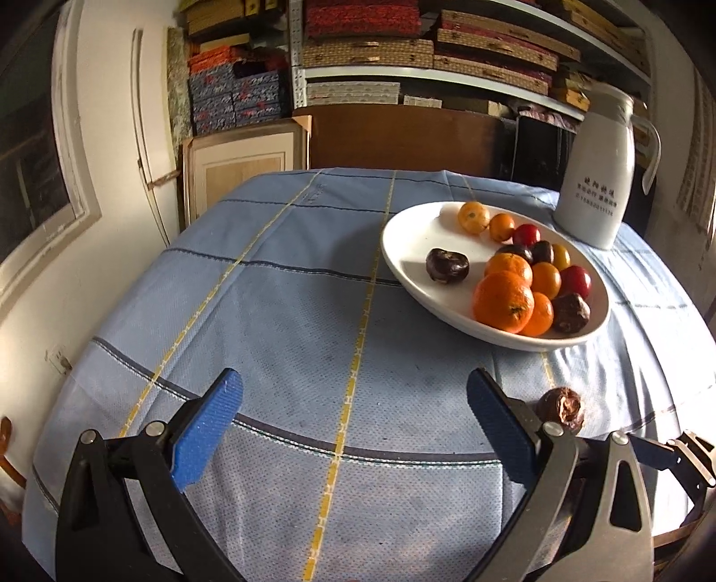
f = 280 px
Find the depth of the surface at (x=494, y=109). 893mm.
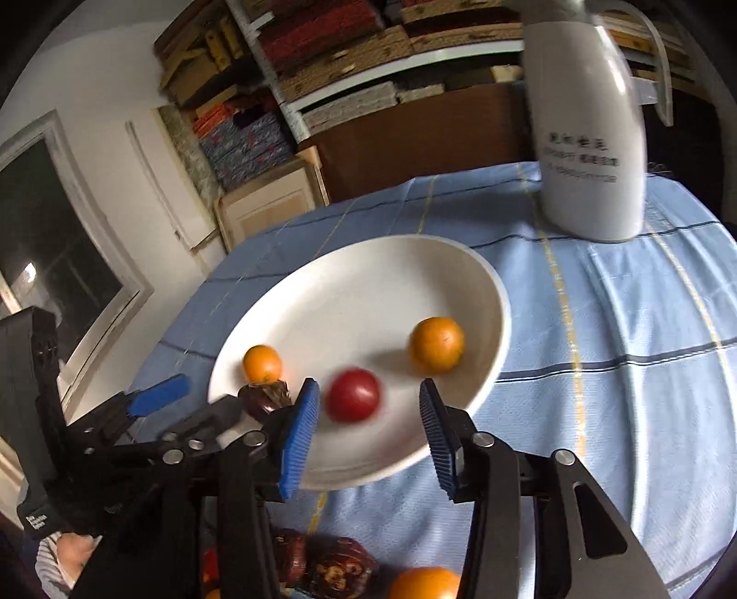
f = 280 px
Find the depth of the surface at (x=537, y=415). 145mm.
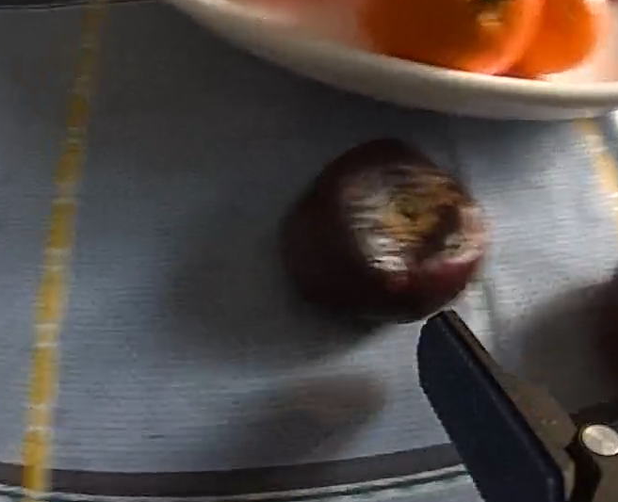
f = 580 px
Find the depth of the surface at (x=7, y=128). 157mm.
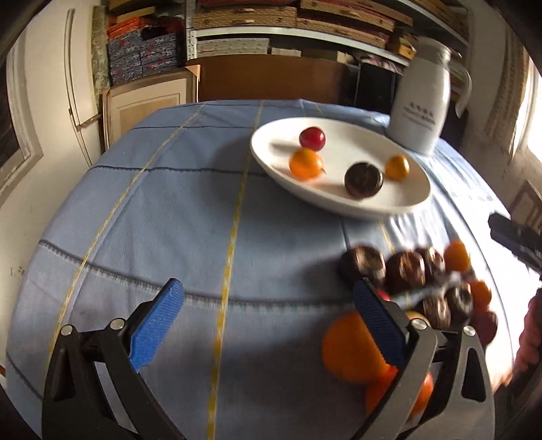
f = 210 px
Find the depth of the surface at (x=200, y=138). 333mm.
